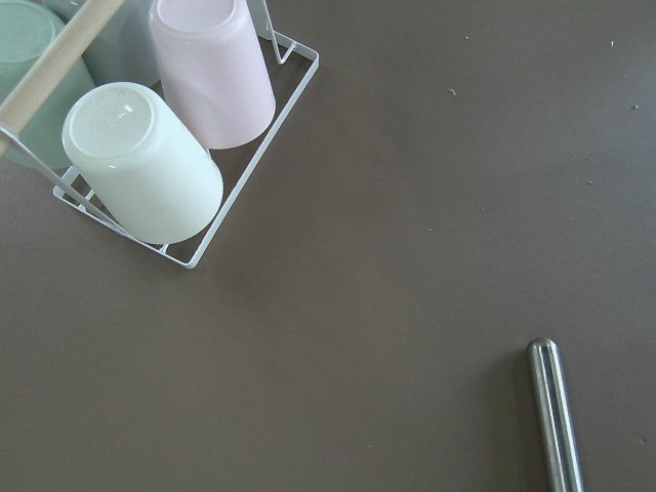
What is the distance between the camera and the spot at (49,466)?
Roughly 356 mm.
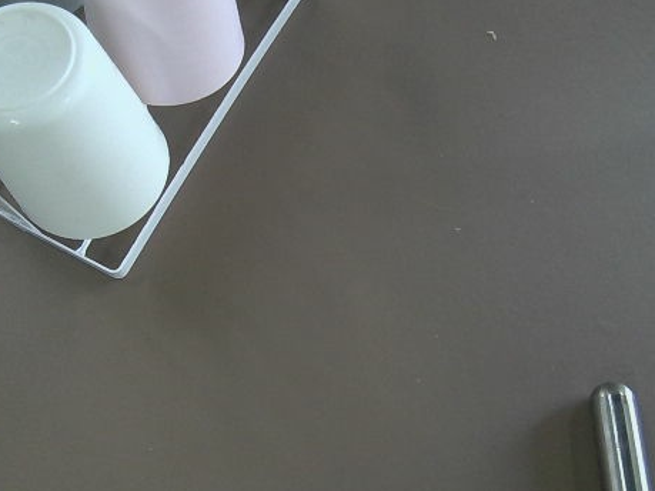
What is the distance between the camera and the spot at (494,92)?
Roughly 444 mm.
